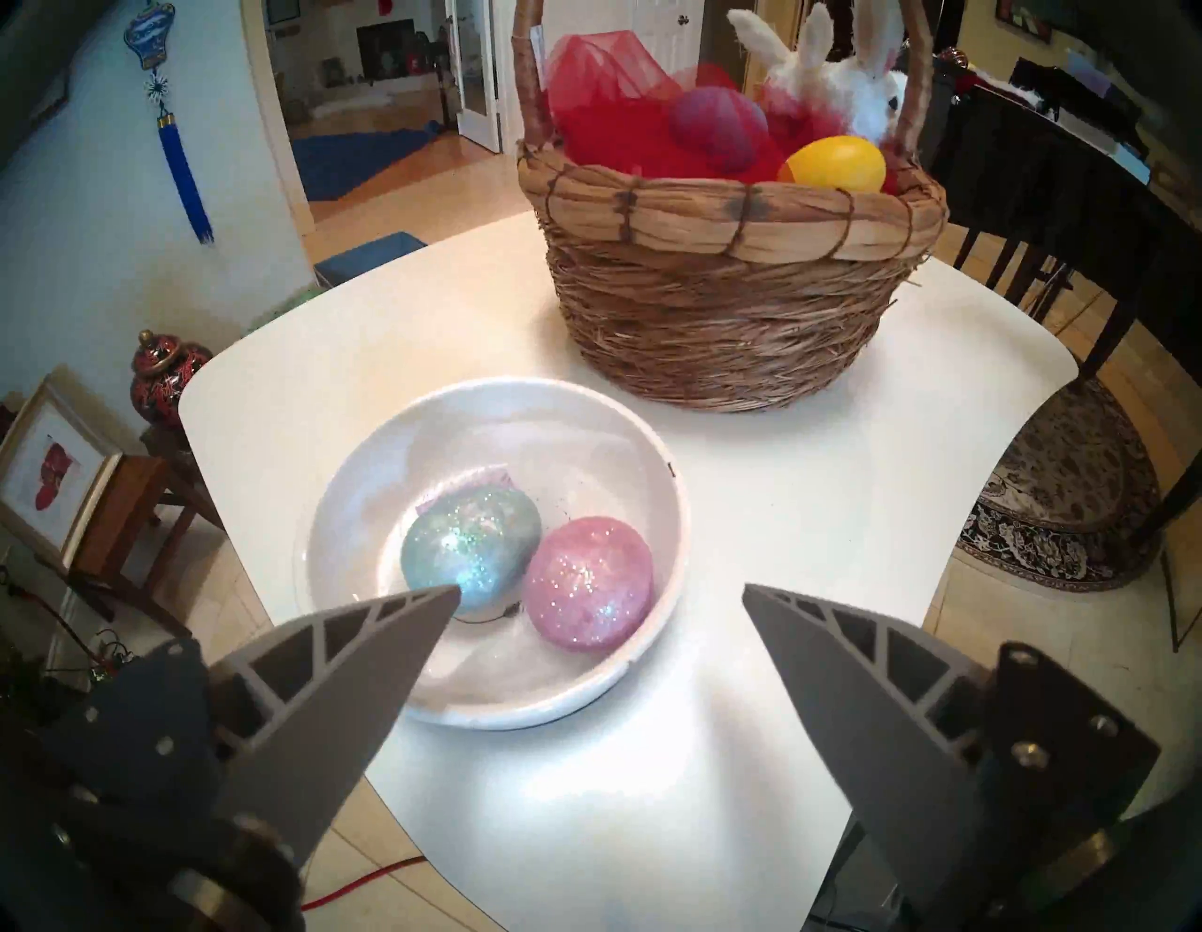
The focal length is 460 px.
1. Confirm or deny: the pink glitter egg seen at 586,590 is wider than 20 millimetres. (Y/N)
Y.
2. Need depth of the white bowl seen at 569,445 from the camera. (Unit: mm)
206 millimetres.
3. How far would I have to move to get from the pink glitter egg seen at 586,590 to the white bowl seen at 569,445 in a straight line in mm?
86 millimetres.
